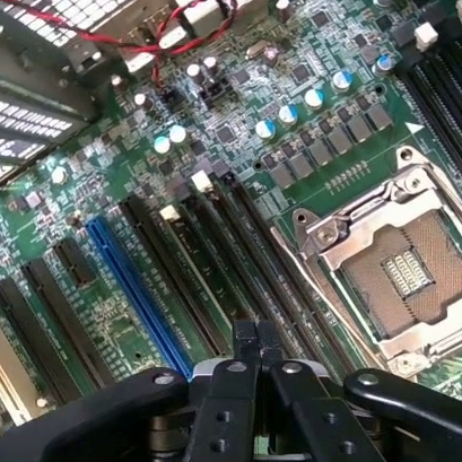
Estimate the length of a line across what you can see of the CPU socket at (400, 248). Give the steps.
Physical size ≈ 8.3 cm
Edges: (367, 192), (460, 347)
Size in pixels = √((460 - 367)² + (347 - 192)²) = 181 px
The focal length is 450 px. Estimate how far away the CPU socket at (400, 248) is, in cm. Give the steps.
Distance = focal length × physical size / size in pixels = 450 × 8.3 / 181 = 20.6 cm
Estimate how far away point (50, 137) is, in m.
0.213
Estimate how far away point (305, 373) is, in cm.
11.1
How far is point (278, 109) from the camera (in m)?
0.213
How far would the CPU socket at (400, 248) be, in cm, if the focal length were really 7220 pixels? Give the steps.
Distance = focal length × physical size / size in pixels = 7220 × 8.3 / 181 = 331.1 cm
